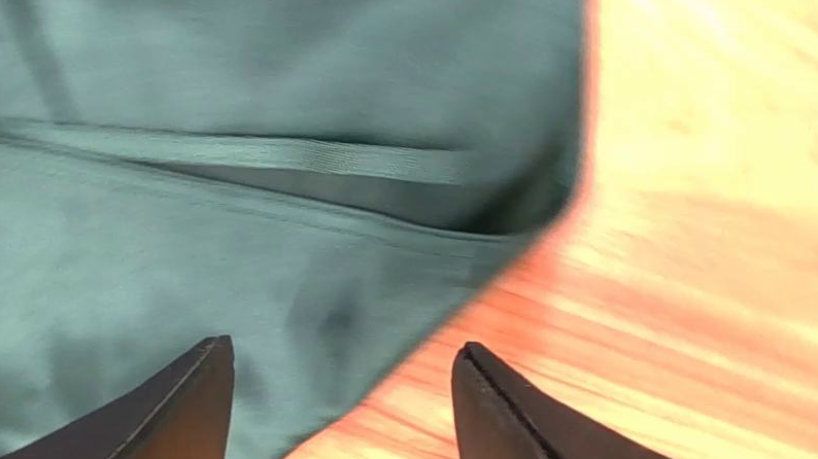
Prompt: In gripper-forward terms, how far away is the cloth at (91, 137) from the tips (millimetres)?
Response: 69 millimetres

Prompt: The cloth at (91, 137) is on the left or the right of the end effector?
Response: left

